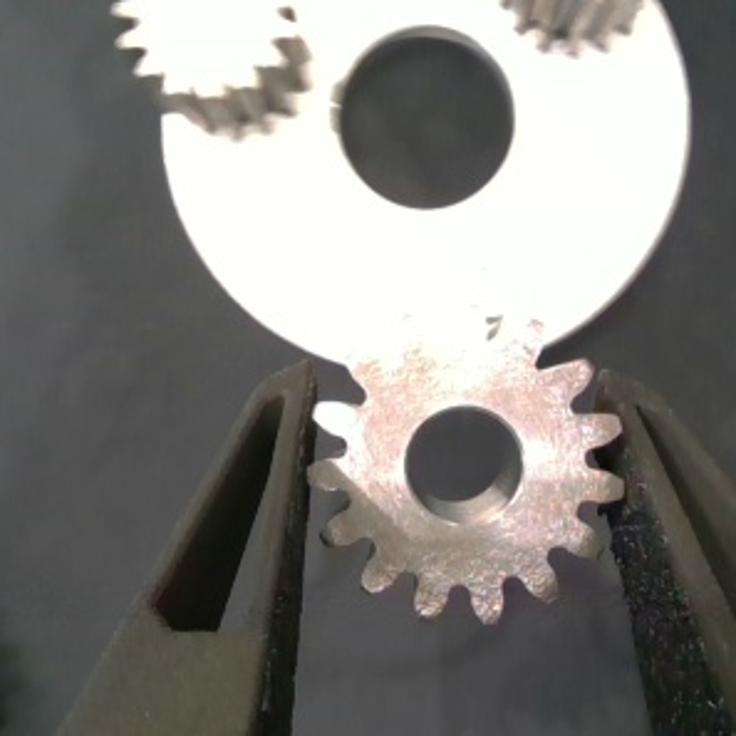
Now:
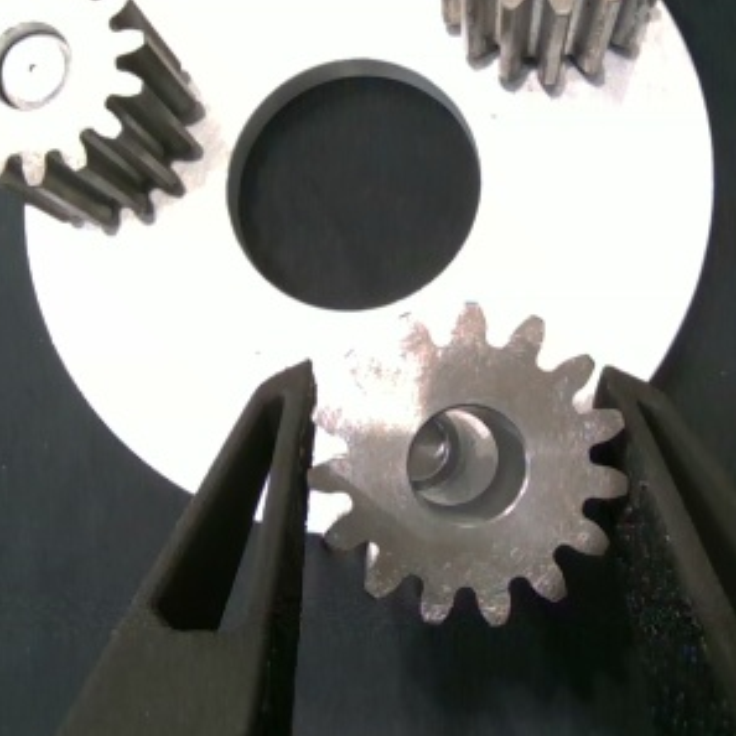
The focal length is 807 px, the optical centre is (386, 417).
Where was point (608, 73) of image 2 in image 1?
[612, 46]
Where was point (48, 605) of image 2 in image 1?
[172, 430]
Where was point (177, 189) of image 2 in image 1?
[290, 112]
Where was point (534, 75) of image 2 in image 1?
[561, 44]
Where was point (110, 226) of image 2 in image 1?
[236, 135]
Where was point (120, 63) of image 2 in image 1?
[273, 12]
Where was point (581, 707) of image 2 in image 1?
hidden
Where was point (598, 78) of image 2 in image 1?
[605, 49]
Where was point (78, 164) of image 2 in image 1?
[242, 84]
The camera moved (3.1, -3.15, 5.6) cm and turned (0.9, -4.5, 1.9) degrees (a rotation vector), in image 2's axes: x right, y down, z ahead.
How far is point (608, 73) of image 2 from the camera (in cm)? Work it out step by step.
Match in image 1: (612, 46)
Lens distortion: small
Corrected for the turn = (612, 46) rotated by (-0.9, 4.5, -1.9) degrees = (667, 44)
Disparity in x = 667 - 608 = 59 px
Pixels from centre = 667 - 386 = 281 px
Depth = (focal length × move right - pixels from centre × move ahead) / disparity = (807 × 3.1 - 281 × 5.6) / 59 = (2501.7 - 1573.6) / 59 = 928.1 / 59 = 15.7 cm
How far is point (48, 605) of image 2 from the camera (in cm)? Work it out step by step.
Match in image 1: (172, 430)
Lens distortion: small
Corrected for the turn = (172, 430) rotated by (-0.9, 4.5, -1.9) degrees = (239, 448)
Disparity in x = 239 - 48 = 191 px
Pixels from centre = 239 - 386 = -147 px
Depth = (focal length × move right - pixels from centre × move ahead) / disparity = (807 × 3.1 - (-147) × 5.6) / 191 = (2501.7 - (-823.2)) / 191 = 3324.9 / 191 = 17.4 cm
